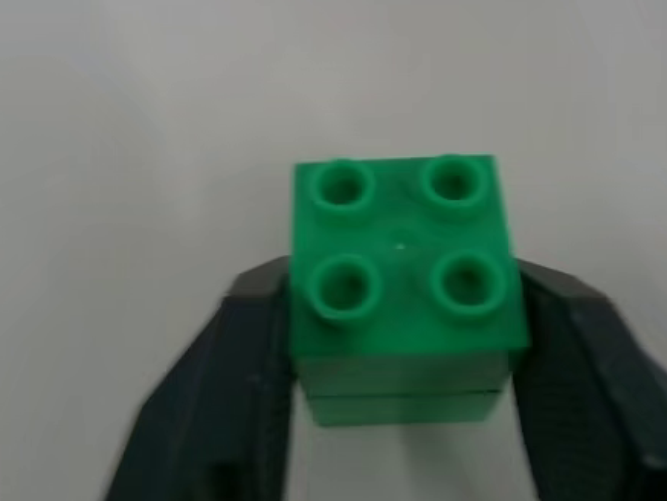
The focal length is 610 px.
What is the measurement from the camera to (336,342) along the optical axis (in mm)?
81

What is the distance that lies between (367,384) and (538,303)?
2.8 cm

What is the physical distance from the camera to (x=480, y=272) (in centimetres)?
8.1

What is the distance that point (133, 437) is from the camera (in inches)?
2.61

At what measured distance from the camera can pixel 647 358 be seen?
0.07 meters

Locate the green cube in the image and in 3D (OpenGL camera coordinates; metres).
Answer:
(403,268), at (0.010, -0.002, -0.084)

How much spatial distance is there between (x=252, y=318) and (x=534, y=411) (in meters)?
0.04

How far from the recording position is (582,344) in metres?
0.07

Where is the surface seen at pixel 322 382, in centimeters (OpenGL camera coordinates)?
(-0.2, -2.0, -9.0)

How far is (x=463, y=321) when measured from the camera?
0.260 feet

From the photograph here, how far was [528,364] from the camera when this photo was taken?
0.274 ft

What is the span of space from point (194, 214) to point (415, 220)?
5.9 cm

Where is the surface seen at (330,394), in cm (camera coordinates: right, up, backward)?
(0.0, -2.3, -9.6)

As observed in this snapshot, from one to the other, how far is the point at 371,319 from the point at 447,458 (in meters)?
0.03

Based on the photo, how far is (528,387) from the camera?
84 millimetres

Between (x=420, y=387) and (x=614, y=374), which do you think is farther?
(x=420, y=387)
